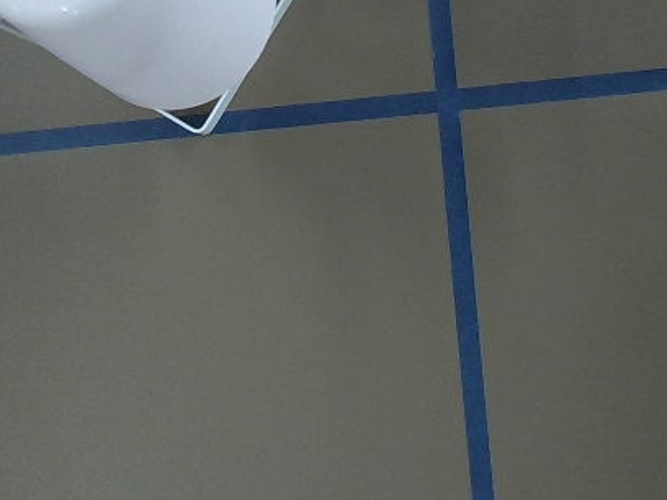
pixel 169,335 further from lens than pixel 125,23 Yes.
depth of pixel 543,406
In cm, please. The depth of pixel 543,406 is 34.5 cm.
Is pixel 507,28 in excess of 60 cm from the lens? No.
What is the depth value of pixel 455,157, in cm? The photo places pixel 455,157 at a depth of 33.8 cm.
Determine the distance from pixel 592,445 to pixel 125,23. In cm, please. In the real scene, pixel 592,445 and pixel 125,23 are separated by 26.8 cm, point to point.
What's the z-distance of pixel 229,283 from the camera, in cm? The depth at pixel 229,283 is 34.8 cm.
